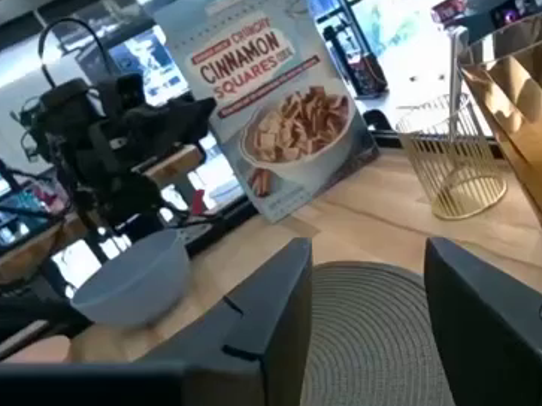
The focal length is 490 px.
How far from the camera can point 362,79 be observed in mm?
4001

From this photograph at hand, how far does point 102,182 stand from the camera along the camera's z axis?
666mm

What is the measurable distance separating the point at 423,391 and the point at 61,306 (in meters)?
0.59

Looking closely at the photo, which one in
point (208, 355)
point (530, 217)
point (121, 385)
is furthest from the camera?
point (530, 217)

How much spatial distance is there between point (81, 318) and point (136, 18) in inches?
139.28

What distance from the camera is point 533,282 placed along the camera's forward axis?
1.084ft

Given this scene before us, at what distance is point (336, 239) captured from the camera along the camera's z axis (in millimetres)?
551

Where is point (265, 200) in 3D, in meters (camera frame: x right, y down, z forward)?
(-0.006, -0.004, 0.683)

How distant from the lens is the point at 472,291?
0.08 meters

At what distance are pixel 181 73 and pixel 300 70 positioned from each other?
0.523 ft

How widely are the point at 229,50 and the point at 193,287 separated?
0.31m

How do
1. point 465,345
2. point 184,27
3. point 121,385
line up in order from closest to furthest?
point 121,385 < point 465,345 < point 184,27

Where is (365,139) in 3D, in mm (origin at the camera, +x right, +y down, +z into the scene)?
(142, -95, 713)

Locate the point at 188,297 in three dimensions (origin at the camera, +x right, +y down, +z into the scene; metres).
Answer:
(-0.099, 0.117, 0.625)

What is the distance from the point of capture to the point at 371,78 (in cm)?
397.2

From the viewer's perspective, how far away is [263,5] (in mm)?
635

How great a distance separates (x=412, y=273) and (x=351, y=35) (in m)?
3.87

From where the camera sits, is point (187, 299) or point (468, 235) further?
point (187, 299)

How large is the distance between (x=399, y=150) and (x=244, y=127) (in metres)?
0.23

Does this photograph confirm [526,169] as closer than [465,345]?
No

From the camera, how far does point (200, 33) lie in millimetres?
621

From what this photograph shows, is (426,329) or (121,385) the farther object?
(426,329)

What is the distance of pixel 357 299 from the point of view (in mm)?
425
